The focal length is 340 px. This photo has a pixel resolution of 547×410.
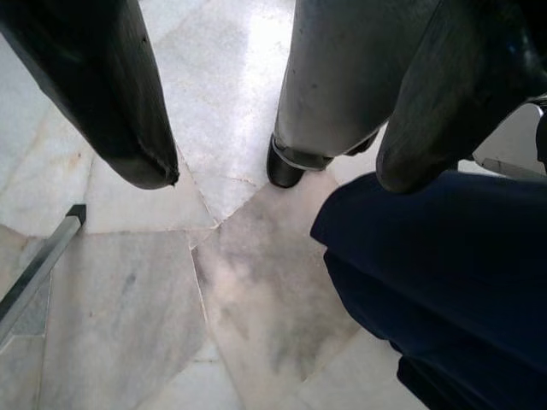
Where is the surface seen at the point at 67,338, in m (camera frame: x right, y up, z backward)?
(-0.347, -0.215, -0.569)

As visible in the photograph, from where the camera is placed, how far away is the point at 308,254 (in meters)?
0.599

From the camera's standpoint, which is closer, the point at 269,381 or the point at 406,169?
the point at 406,169

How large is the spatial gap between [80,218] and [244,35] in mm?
433

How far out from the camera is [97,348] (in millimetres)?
571

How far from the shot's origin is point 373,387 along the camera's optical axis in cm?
58.6

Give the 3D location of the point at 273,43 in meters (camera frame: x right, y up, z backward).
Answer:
(-0.002, 0.307, -0.622)

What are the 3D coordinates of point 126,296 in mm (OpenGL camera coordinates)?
(-250, -146, -578)

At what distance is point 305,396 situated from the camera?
58.3 centimetres

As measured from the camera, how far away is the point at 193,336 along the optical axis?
58.0 centimetres

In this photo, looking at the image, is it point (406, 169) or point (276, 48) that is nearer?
point (406, 169)

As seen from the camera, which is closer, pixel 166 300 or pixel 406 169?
pixel 406 169

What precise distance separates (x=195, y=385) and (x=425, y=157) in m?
0.607

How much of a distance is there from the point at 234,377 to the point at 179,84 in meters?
0.523

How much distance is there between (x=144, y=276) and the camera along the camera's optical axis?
1.908 ft

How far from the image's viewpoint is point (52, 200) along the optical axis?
22.89 inches

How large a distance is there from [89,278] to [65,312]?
0.222ft

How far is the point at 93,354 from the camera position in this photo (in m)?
0.570

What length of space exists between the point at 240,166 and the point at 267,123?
0.301 feet

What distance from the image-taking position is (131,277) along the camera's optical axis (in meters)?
0.580

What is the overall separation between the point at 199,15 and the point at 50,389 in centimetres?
70.2
